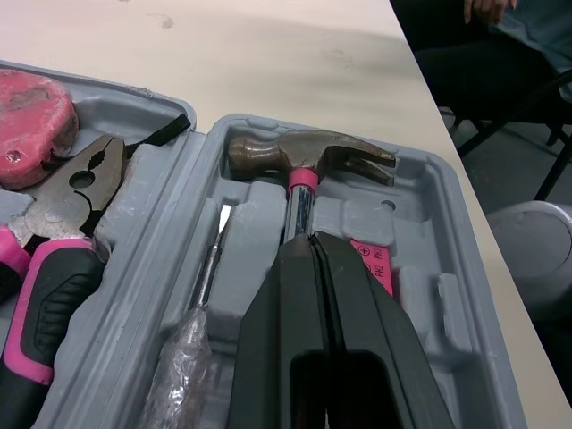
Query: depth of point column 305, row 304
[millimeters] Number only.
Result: 66
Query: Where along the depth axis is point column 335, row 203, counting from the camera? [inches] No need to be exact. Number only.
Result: 6
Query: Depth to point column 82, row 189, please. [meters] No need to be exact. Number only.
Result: 0.13
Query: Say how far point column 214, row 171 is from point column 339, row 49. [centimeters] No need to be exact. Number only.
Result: 18
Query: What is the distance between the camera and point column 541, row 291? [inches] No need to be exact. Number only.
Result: 10
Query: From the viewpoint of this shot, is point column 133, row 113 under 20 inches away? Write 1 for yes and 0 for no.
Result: 1
